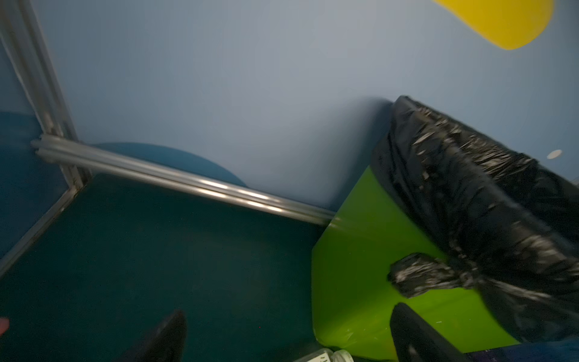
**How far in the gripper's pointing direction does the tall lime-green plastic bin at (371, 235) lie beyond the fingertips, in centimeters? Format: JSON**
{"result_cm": 19.1}

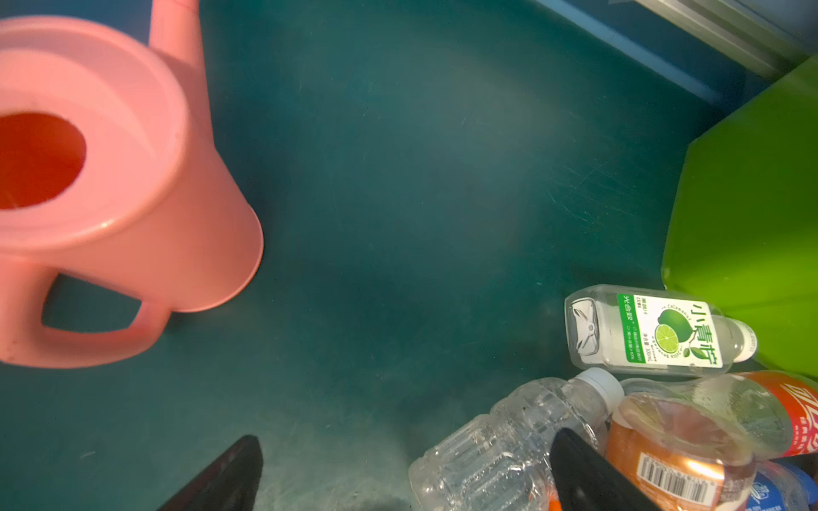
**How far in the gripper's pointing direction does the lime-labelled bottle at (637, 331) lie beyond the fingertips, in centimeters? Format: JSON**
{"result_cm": 12.0}

